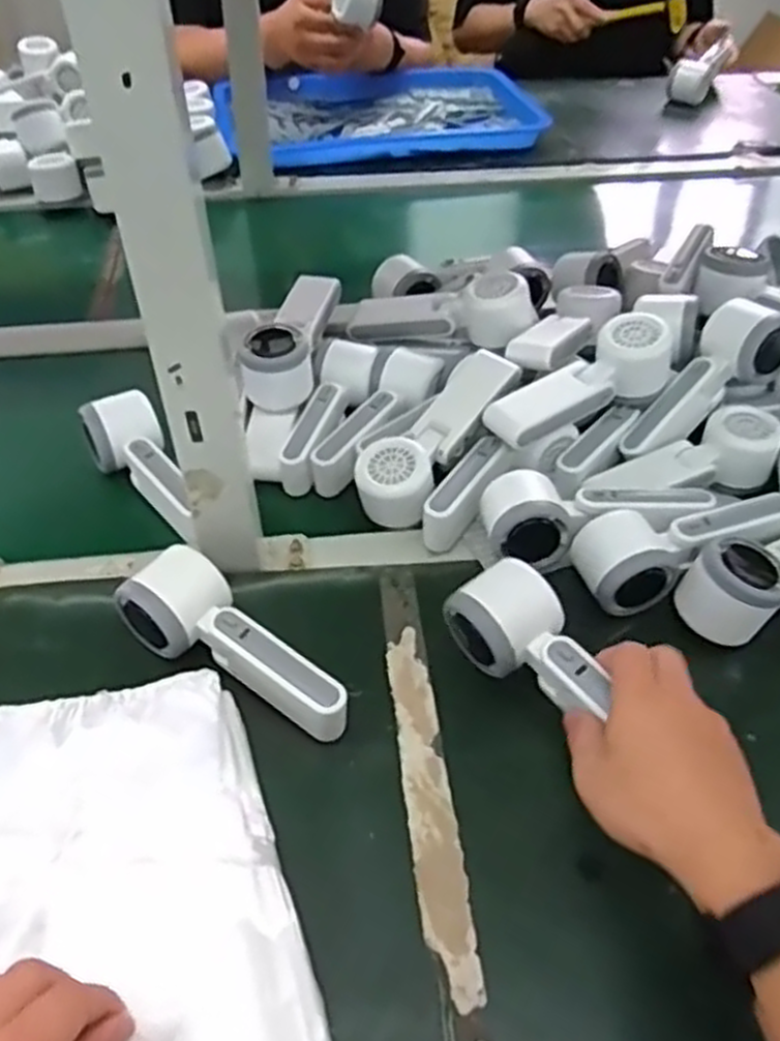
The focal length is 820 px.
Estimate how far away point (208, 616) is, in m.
0.49
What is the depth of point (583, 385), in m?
0.62
